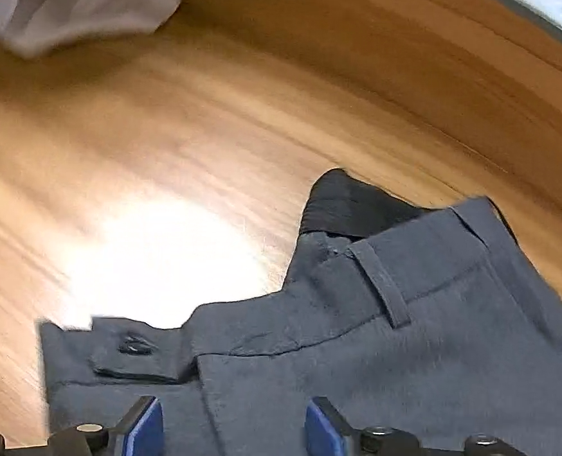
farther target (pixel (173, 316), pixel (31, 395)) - pixel (173, 316)
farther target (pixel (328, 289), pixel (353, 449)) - pixel (328, 289)
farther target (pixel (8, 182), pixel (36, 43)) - pixel (36, 43)
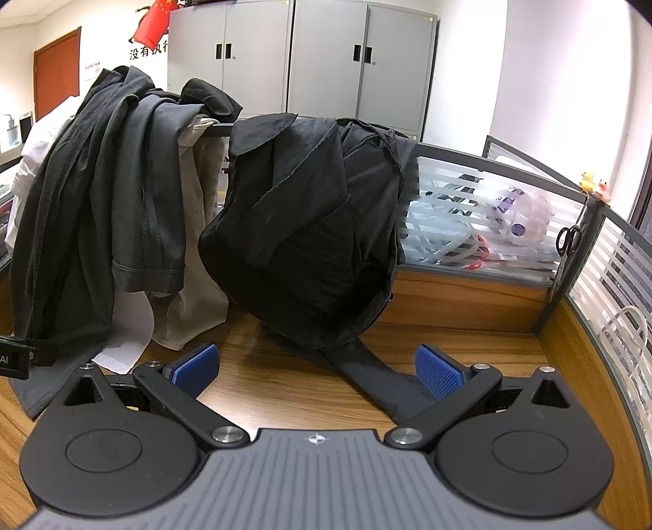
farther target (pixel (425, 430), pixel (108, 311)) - pixel (108, 311)
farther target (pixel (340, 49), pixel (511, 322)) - pixel (340, 49)
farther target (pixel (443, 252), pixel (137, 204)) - pixel (443, 252)
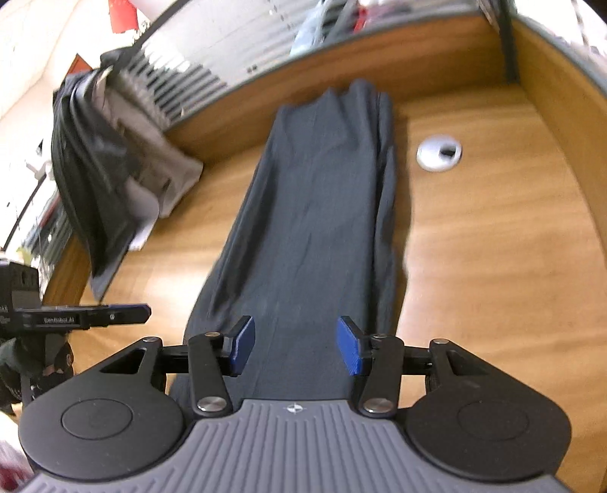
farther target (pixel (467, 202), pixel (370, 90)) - pixel (370, 90)
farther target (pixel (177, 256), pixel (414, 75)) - pixel (177, 256)
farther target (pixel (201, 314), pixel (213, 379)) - pixel (201, 314)
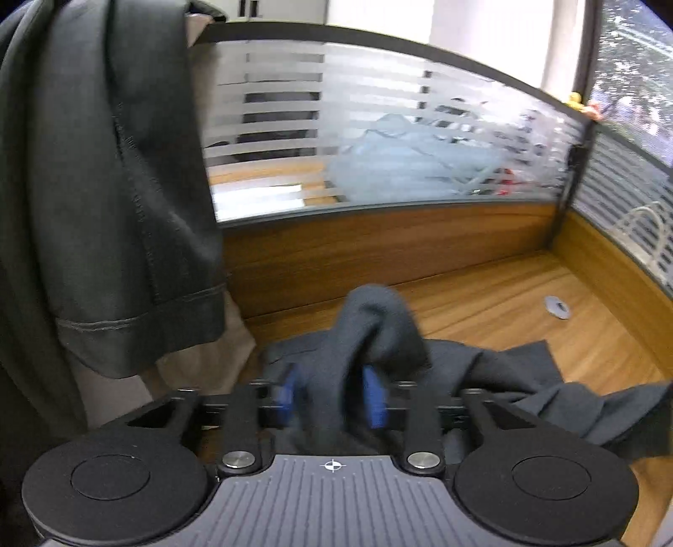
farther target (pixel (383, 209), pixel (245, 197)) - pixel (383, 209)
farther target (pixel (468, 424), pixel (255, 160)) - pixel (255, 160)
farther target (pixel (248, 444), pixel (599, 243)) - pixel (599, 243)
